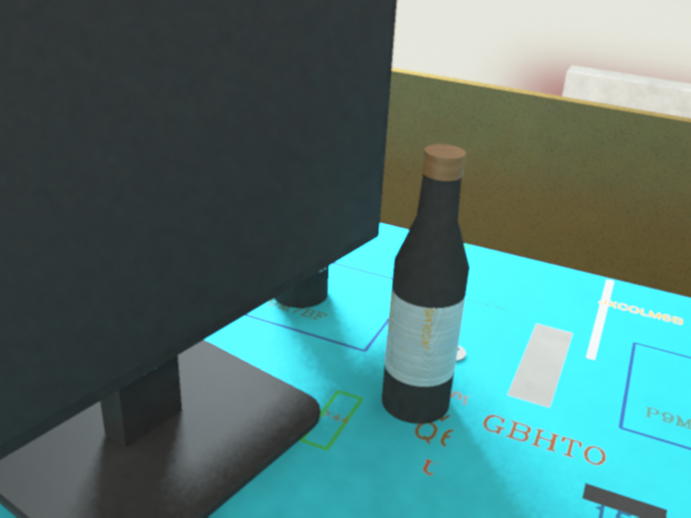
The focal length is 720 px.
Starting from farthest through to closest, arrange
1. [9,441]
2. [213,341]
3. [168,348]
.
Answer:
[213,341] > [168,348] > [9,441]

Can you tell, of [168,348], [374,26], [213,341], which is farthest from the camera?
[213,341]

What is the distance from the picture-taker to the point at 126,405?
0.535 m

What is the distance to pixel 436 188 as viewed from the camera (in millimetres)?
515

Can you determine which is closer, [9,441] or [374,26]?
[9,441]

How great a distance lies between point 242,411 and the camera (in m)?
0.590

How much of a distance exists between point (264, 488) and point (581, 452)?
256mm

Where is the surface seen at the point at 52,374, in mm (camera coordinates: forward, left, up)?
(458, 182, -72)

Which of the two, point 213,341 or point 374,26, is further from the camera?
point 213,341

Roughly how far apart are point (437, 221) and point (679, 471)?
0.931 ft

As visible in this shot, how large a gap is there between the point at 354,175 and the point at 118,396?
0.924 feet

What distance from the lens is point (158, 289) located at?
508 millimetres

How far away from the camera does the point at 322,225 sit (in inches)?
25.50

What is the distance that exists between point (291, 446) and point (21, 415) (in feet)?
0.663

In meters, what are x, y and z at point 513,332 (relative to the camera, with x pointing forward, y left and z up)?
(0.727, -0.173, -0.075)

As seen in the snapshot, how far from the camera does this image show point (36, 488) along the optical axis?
512 millimetres

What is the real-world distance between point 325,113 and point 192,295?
0.186 m

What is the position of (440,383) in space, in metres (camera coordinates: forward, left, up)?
(0.584, -0.078, -0.102)

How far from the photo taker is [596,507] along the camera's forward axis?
0.526 m

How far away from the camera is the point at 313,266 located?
0.658 metres

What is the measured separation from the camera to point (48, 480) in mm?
519

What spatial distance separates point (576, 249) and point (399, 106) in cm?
33.7
